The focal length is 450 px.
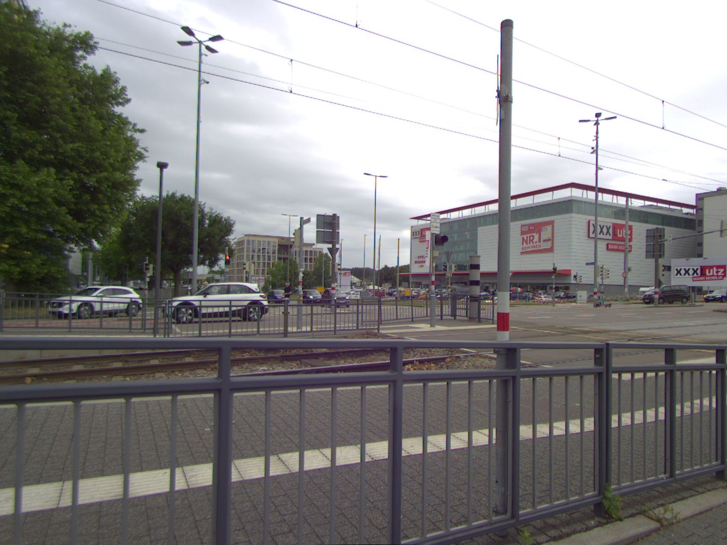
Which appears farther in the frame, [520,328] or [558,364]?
[520,328]

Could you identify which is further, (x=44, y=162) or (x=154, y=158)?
(x=44, y=162)

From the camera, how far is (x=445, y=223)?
49.3 feet

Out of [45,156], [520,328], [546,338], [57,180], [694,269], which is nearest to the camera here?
[546,338]

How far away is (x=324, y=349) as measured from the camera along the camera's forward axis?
9.44 metres

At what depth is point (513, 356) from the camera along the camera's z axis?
855 centimetres

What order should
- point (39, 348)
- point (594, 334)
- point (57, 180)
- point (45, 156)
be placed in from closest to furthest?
point (39, 348)
point (594, 334)
point (45, 156)
point (57, 180)

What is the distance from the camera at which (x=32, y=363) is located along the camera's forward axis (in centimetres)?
814

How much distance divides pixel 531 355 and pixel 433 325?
530cm

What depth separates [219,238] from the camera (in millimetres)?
46859

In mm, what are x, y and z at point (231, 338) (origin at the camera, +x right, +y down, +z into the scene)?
(-3170, 1529, 10855)

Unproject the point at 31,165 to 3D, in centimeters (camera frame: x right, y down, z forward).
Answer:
(-1775, -550, 2437)

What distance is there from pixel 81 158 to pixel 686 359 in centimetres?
2938

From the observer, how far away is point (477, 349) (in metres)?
9.14

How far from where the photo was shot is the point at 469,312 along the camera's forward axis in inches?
675

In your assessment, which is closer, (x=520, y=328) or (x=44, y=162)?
(x=520, y=328)

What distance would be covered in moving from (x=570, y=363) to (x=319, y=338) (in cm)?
565

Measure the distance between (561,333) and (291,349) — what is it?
738cm

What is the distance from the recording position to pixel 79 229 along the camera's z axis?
26.5 m

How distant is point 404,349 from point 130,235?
43159mm

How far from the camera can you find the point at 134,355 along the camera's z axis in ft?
29.7

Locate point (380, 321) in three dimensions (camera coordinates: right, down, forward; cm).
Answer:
(59, 168, 1580)

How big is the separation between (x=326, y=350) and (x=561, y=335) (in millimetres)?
6398
